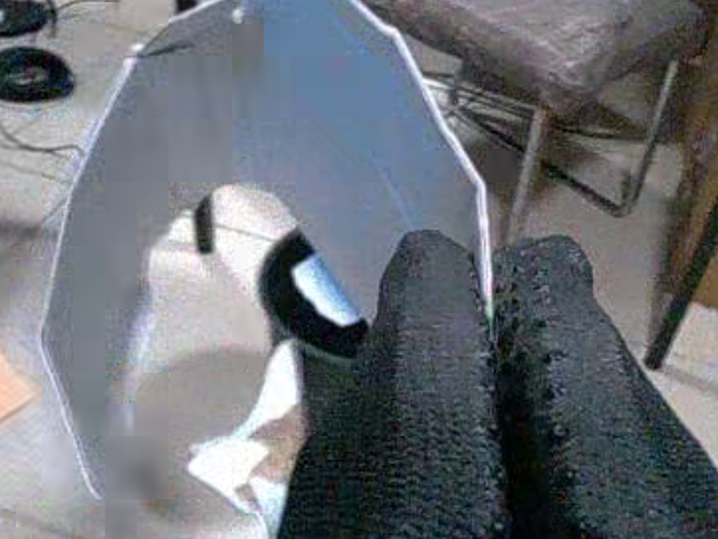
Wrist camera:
1. Need the closer of point <534, 78> and point <576, 446> to the camera. Reply in plain English.
The nearer one is point <576, 446>.
2. Need the closer of point <667, 34> and point <475, 365> to the camera. Reply in plain English.
The nearer one is point <475, 365>.
3. Need the closer of point <564, 403> and point <548, 56> to the camera. Reply in plain English.
The nearer one is point <564, 403>.
4. Give the depth of point <425, 409> relative to the camera. Give it in inches. Reply in plain English.
2.6 inches from the camera.
